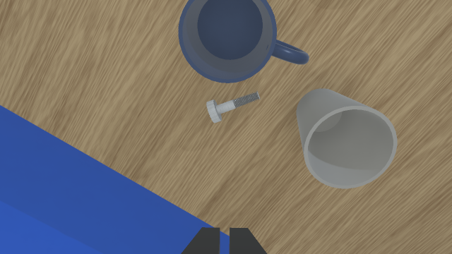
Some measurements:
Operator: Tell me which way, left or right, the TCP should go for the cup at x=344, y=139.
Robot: Right.
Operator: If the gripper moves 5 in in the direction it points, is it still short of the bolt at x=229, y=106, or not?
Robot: Yes.
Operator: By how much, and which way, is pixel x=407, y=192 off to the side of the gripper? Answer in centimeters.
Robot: Right by 21.5 cm.
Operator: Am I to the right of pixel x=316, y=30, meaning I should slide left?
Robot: No.
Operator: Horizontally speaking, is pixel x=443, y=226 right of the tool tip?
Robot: Yes.
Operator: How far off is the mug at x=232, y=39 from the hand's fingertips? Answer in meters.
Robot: 0.230 m.
